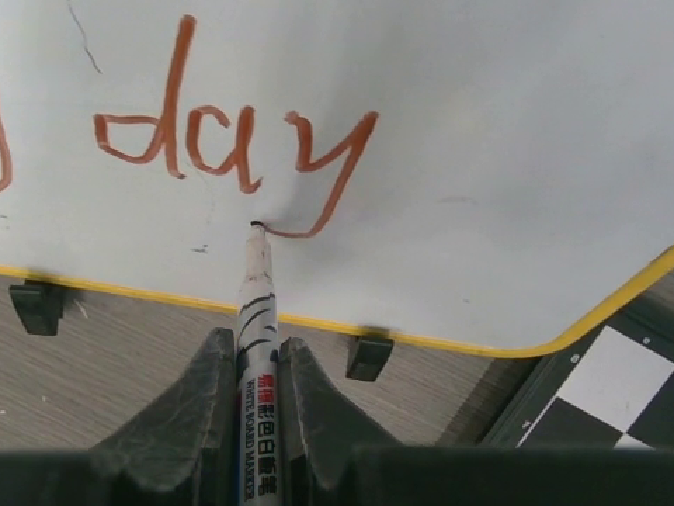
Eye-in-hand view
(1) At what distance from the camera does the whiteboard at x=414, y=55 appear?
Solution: That's 12.5 cm.
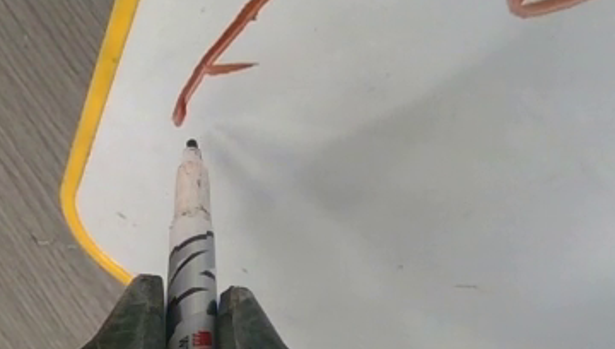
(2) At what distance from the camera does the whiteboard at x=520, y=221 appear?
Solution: That's 17.0 cm.
